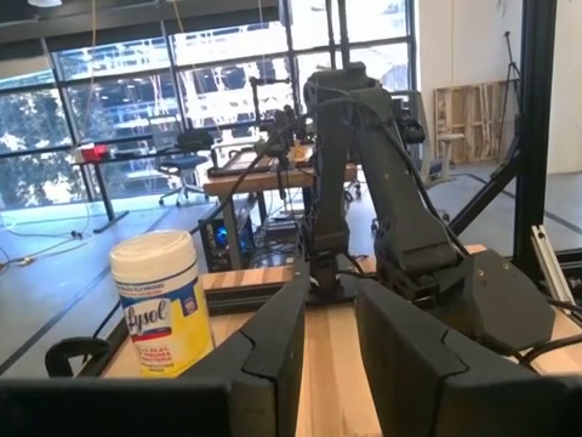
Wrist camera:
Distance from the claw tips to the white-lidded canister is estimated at 16.0 in.
